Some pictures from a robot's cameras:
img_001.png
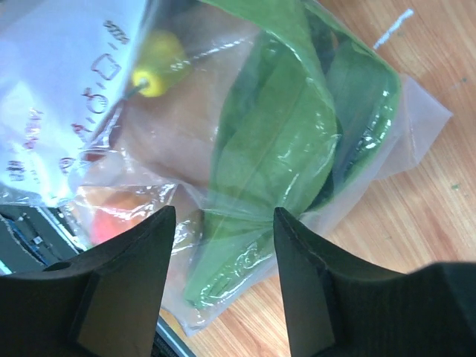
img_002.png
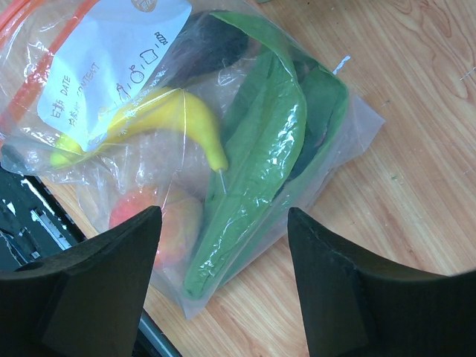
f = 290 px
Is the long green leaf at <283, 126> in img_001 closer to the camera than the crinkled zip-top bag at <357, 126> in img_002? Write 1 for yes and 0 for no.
1
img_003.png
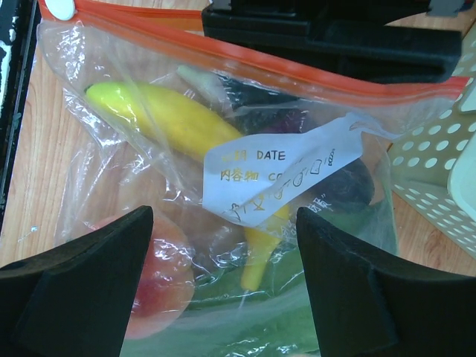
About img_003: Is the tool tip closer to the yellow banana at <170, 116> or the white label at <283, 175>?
the white label
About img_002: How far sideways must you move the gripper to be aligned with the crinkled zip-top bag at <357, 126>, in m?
right 0.092 m
